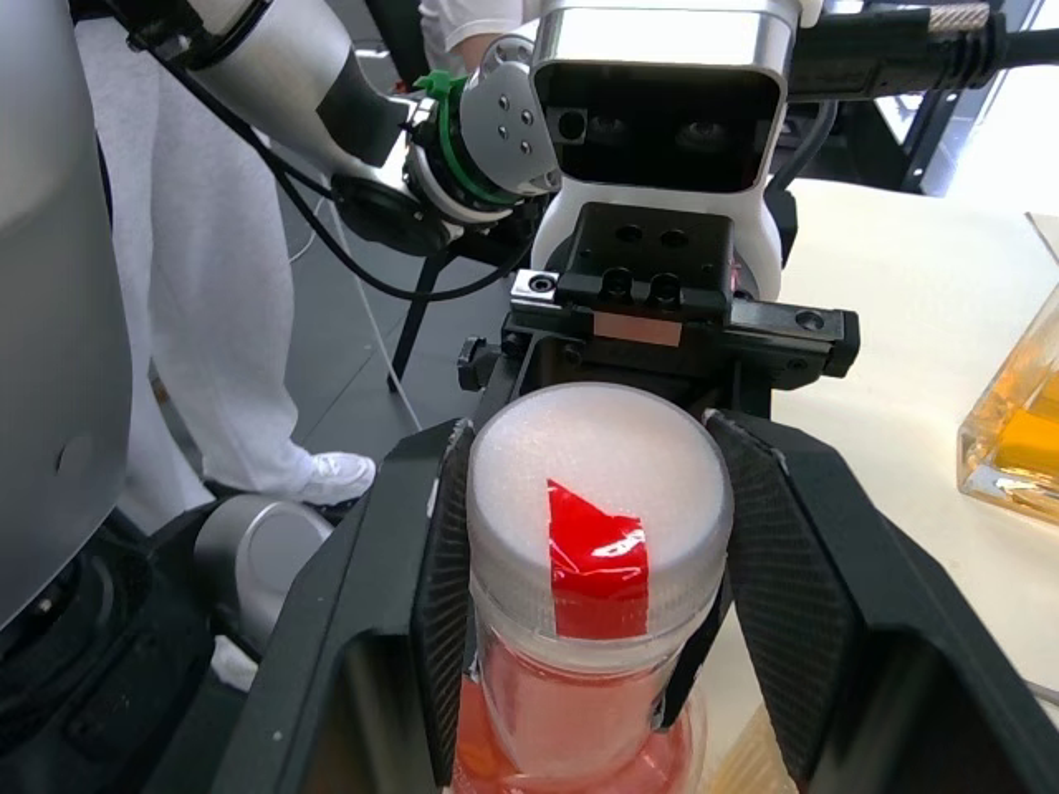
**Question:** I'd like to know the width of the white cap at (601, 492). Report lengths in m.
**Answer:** 0.033

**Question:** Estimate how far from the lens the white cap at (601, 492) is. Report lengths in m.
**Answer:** 0.083

